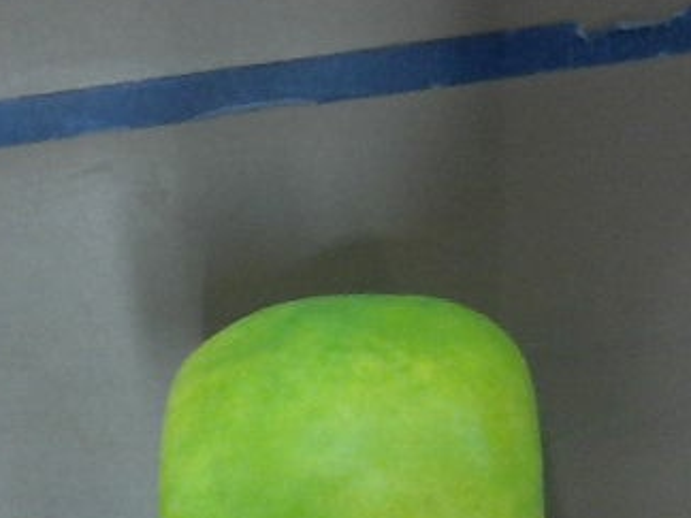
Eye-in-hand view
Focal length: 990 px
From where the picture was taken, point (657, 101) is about 0.215 m away.
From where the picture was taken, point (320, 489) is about 0.157 m away.
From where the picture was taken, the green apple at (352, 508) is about 0.156 m away.
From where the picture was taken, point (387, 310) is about 0.183 m away.
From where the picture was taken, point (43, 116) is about 0.211 m away.
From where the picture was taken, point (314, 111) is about 0.213 m away.
